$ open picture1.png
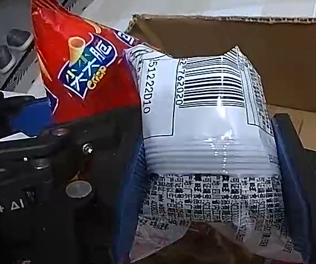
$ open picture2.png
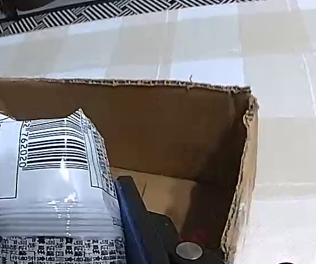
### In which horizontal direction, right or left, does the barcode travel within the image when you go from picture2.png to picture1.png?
right

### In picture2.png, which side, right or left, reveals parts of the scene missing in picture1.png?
right

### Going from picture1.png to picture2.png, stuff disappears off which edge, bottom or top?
bottom

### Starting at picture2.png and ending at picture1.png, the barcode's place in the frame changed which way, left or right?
right

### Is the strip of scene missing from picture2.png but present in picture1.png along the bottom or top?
bottom

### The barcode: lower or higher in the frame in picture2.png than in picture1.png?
lower

